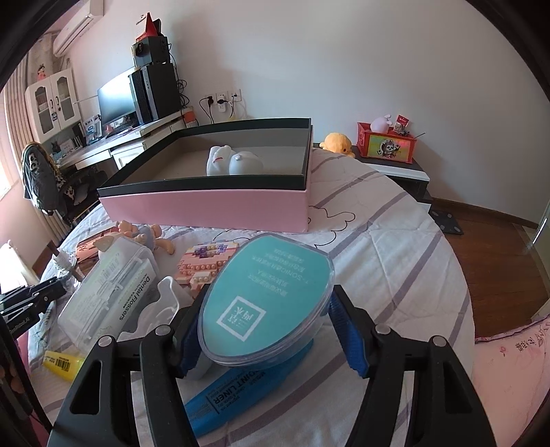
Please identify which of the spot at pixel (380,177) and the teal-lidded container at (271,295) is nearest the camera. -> The teal-lidded container at (271,295).
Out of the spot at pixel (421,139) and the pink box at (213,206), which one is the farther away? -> The spot at pixel (421,139).
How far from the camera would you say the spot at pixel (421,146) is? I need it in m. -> 1.073 meters.
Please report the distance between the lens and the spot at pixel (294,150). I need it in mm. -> 351 millimeters.
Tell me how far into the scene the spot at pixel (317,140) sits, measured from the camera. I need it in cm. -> 124.8 centimeters.
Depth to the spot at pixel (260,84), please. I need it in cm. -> 106.1 centimeters.
